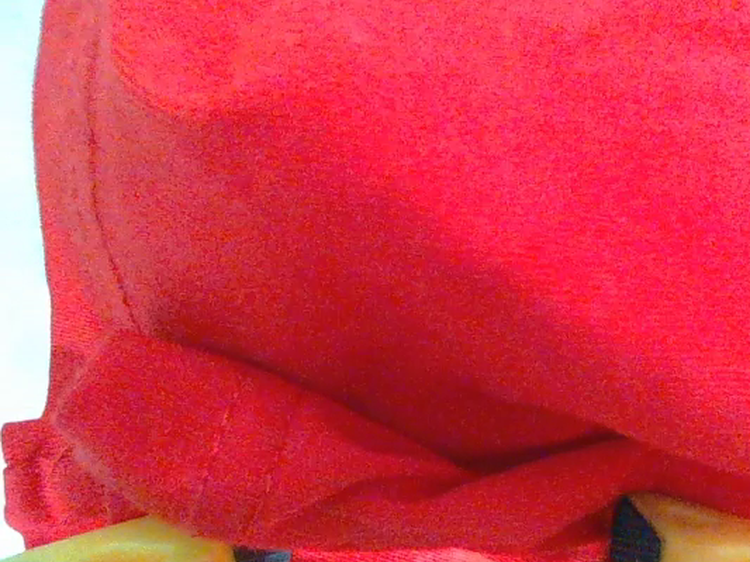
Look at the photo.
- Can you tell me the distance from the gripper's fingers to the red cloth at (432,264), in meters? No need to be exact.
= 0.05
